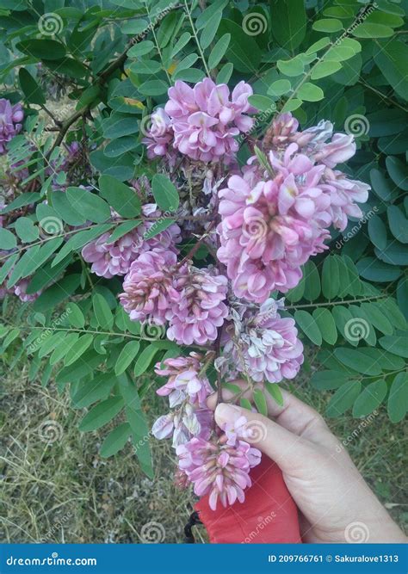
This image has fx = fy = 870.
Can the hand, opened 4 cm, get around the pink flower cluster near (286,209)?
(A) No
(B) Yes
A
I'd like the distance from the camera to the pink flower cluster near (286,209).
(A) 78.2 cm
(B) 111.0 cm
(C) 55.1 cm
C
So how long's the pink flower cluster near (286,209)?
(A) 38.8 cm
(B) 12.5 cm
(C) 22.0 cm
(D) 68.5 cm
B
